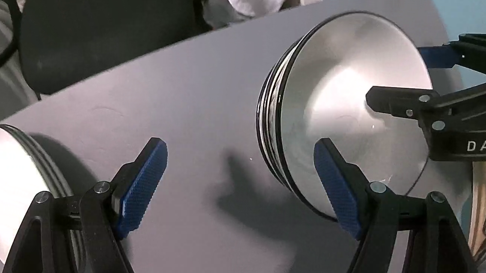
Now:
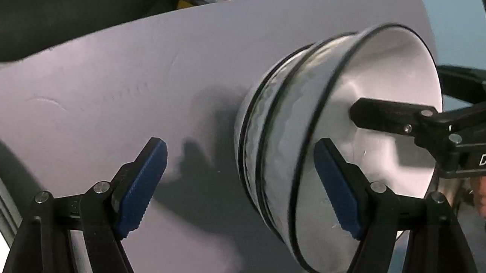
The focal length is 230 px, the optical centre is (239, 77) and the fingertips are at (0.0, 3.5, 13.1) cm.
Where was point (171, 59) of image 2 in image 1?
[204, 72]
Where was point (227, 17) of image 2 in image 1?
[245, 34]
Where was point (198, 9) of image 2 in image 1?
[222, 30]
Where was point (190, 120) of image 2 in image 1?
[226, 121]
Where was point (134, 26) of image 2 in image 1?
[169, 51]
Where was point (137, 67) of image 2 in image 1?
[178, 80]
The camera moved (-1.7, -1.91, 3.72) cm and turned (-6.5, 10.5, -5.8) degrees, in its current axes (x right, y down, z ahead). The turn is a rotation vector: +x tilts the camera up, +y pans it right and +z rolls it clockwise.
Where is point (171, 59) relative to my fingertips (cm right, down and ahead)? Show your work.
Match in image 1: (204, 72)
Lens distortion: small
Without the rotation = (204, 72) rotated by (6.5, -10.5, 5.8) degrees = (161, 39)
Parallax in y = 39 - 59 = -20 px
Pixels from centre = 39 - 77 = -38 px
Depth = (focal length * move down - pixels from centre * move ahead) / parallax = (230 * (-1.91) - (-38) * 3.72) / (-20) = (-439.3 - (-141.36)) / (-20) = -297.94 / (-20) = 14.9 cm
Right of the camera ≈ -4.6 cm
Down from the camera ≈ -1.2 cm
From the fingertips = (right, down, depth) - fingertips = (-4.6, -1.2, 14.9) - (0.0, 3.5, 13.1) = (-4.6, -4.7, 1.8) cm
Between the fingers? no
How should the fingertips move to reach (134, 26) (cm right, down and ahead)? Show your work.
Match in image 1: (169, 51)
Lens distortion: too large to triangulate
Estimated depth ≈ 14.0 cm
Right of the camera ≈ -7.1 cm
Down from the camera ≈ -3.5 cm
From the fingertips = (right, down, depth) - fingertips = (-7.1, -3.5, 14.0) - (0.0, 3.5, 13.1) = (-7.1, -7.0, 0.9) cm
Between the fingers? no
